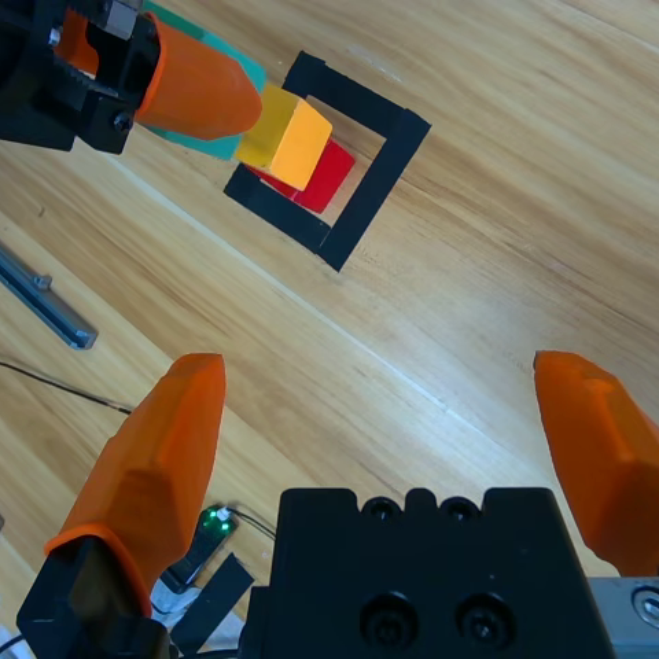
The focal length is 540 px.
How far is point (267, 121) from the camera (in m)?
0.258
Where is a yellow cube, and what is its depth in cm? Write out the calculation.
Position in the image: (284, 144)
Edges: (268, 173), (303, 99)
Size in the image = sqrt((303 - 268)**2 + (173 - 99)**2) = 82 px
True size ~ 3.8 cm
Distance from the camera = focal length * true size / size in the image = 540 * 3.8 / 82 = 25.0 cm
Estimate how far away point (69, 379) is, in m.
0.414
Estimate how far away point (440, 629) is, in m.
0.064
